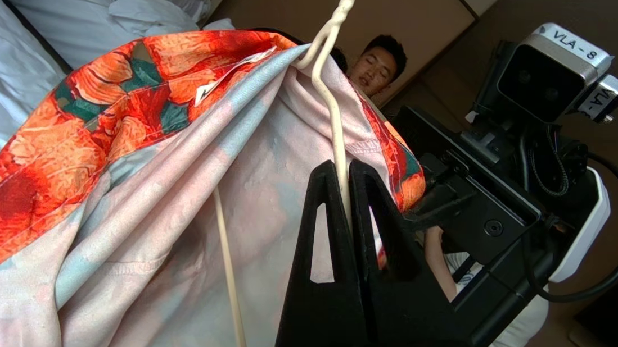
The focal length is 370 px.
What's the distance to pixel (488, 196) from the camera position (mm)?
214 mm
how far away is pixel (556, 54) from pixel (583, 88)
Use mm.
23 mm
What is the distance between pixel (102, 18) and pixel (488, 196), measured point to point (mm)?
1545 mm
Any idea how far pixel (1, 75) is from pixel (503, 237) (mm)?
798 mm
